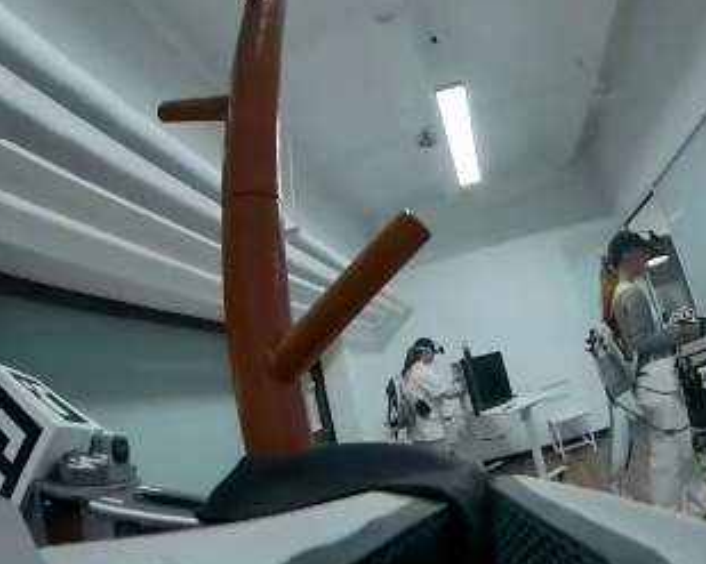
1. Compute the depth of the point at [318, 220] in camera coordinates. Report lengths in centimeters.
Maybe 352.4 cm.
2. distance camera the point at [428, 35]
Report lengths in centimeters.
Roughly 225.7 cm.
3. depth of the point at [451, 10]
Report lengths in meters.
2.057 m or so.
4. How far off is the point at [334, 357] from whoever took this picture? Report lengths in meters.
I'd estimate 3.484 m.
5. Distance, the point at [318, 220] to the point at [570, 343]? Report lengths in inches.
About 120.0 in, straight-line.
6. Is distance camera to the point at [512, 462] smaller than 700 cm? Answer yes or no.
yes
